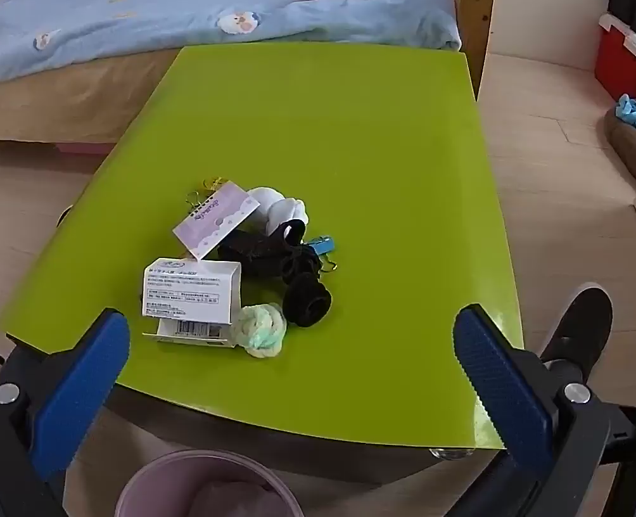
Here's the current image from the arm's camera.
### Find out if pixel x=273, y=210 is farther than 0.7m from the camera
[a] Yes
[b] No
b

### Distance between pixel x=585, y=143 and pixel x=329, y=478 please
[a] 1.200m
[b] 0.364m
[c] 0.542m
[d] 0.807m
a

### Has pixel x=329, y=478 got more than 0.3m of space between it and the camera?
[a] No
[b] Yes
b

### As seen in the photo, which lies farther from the camera: pixel x=579, y=392 or pixel x=432, y=312?
[a] pixel x=432, y=312
[b] pixel x=579, y=392
a

### Need depth of pixel x=78, y=162 from the camera.
[a] 2.128m
[b] 4.315m
[c] 1.049m
[d] 8.750m
c

